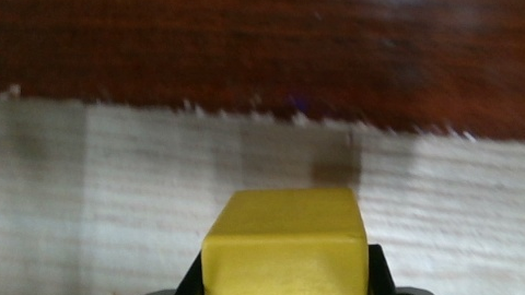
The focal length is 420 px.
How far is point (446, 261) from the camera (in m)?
0.198
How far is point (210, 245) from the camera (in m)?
0.128
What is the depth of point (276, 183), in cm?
19.6
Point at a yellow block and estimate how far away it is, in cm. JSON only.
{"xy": [284, 254], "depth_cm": 12.6}
